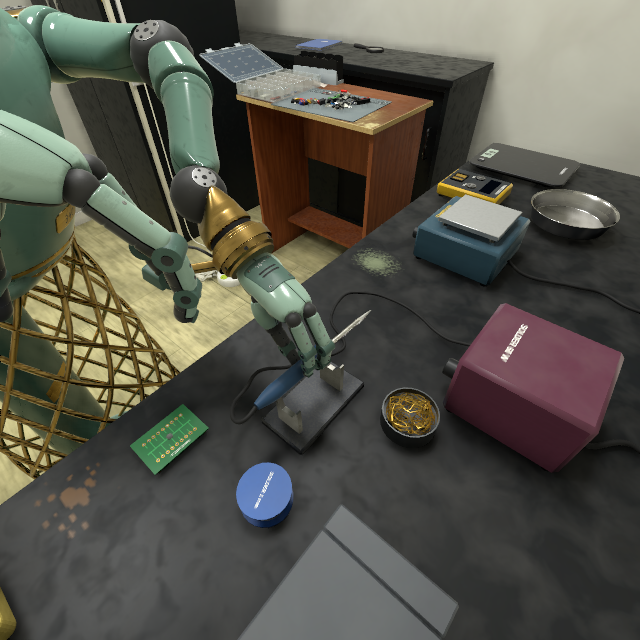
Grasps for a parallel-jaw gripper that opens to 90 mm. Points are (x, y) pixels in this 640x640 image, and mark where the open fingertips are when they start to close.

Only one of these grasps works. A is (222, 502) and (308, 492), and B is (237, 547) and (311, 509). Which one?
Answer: A

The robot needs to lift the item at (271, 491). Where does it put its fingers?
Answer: [[229, 513], [301, 482]]

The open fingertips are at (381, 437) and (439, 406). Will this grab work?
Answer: No

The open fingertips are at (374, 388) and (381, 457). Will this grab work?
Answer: No

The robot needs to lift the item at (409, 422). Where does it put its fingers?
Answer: [[377, 403], [436, 445]]

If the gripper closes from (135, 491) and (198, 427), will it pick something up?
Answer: No

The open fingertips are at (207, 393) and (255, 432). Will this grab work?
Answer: No

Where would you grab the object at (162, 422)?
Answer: [[137, 466], [203, 415]]

